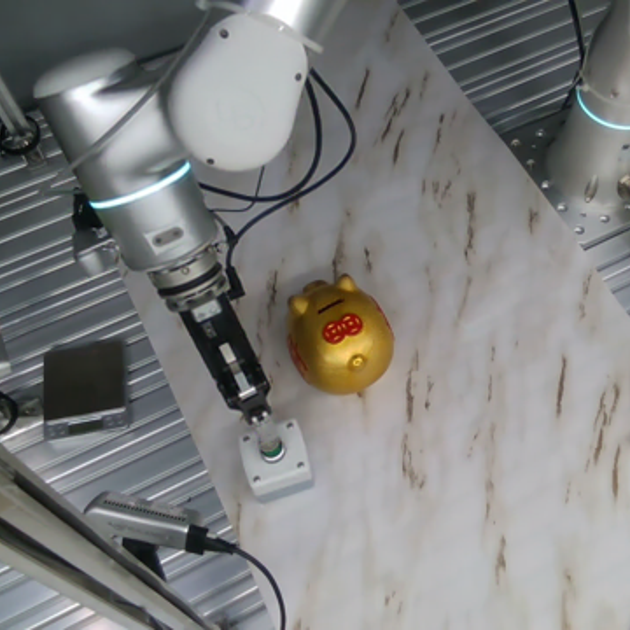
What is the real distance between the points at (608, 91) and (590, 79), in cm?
3.2
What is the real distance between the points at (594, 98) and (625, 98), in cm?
4.6
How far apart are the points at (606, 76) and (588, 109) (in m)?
0.07
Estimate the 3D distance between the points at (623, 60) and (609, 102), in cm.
7.2
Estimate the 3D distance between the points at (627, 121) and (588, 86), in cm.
6.9
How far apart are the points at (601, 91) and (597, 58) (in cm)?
4.4
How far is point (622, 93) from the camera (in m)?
1.02
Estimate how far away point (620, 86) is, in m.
1.02
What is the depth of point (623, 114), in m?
1.05
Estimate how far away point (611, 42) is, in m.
0.98
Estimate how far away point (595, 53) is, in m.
1.02
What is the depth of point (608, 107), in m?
1.05
